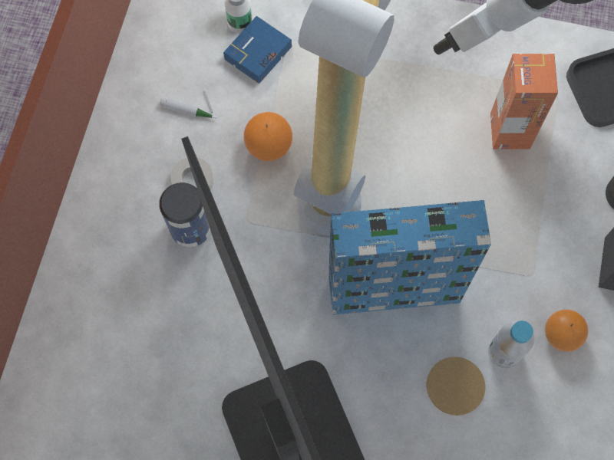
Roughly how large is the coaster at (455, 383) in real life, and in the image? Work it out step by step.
Physical span ≈ 8.8 cm
Edge pixels: (455, 356), (455, 415)
Span in pixels = 415 - 356 = 59 px
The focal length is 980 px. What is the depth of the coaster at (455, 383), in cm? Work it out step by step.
Depth = focal length × physical span / span in pixels = 980 × 8.8 / 59 = 146.2 cm
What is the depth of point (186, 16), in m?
1.704
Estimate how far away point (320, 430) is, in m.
1.456
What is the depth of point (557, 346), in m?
1.468
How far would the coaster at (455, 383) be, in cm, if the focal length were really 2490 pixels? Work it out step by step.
Depth = focal length × physical span / span in pixels = 2490 × 8.8 / 59 = 371.4 cm
